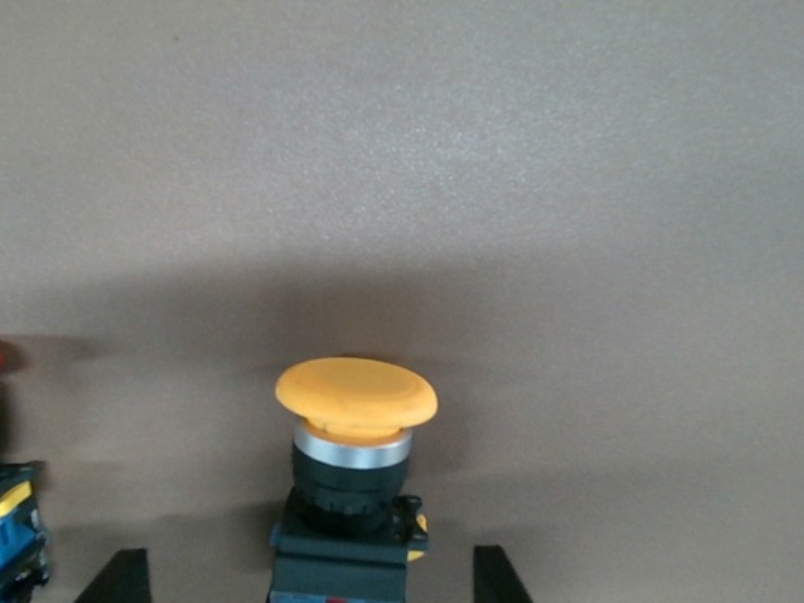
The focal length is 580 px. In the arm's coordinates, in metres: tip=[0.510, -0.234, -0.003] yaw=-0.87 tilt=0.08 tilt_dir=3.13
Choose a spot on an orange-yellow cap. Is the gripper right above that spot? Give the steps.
Orange-yellow cap: pixel (357, 395)
Going straight down, the gripper lands at: (311, 560)
Gap right in the image ≈ 0.013 m
Gap up in the image ≈ 0.052 m
Image right, in the arm's axes = (cos(yaw), sin(yaw)) = (cos(-0.87), sin(-0.87)) = (0.645, -0.764)
Image up, in the arm's axes = (-sin(yaw), cos(yaw)) = (0.764, 0.645)
Move = gap right · image right + gap up · image up = 0.013 · (0.645, -0.764) + 0.052 · (0.764, 0.645) = (0.048, 0.024) m
New position = tip + move = (0.510, -0.234) + (0.048, 0.024) = (0.558, -0.210) m
Distance to move = √(0.048² + 0.024²) = 0.054 m
Lined up (within 0.02 m)? 0.054 ≥ 0.02, so no
